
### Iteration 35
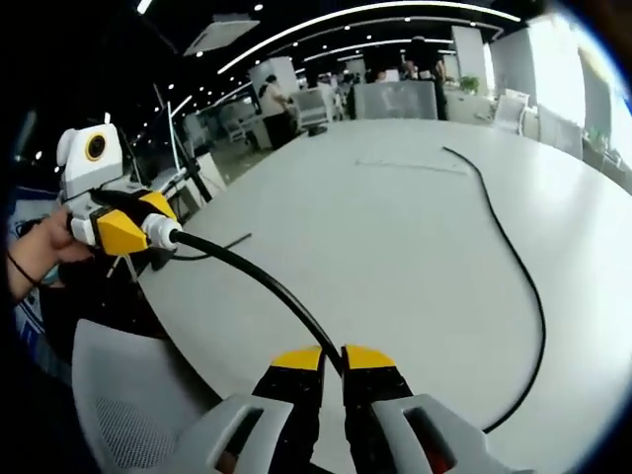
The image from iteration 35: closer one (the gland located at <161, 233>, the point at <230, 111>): the gland located at <161, 233>

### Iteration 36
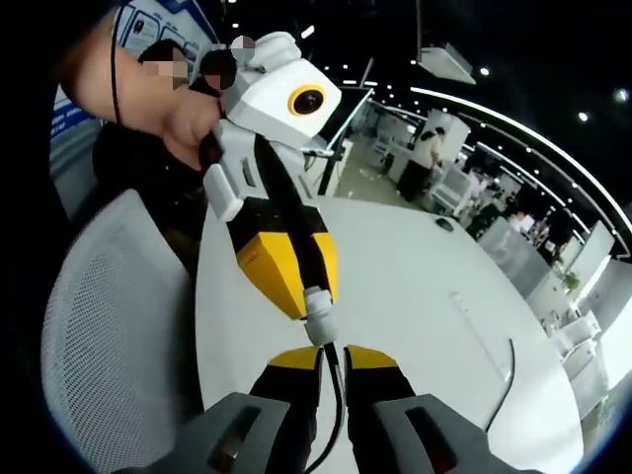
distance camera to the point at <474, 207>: 9 ft
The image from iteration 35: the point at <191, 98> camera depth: 11 ft
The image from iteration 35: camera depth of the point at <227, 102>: 13 ft
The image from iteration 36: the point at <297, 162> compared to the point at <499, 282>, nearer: the point at <297, 162>
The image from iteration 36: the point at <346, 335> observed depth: 1 ft
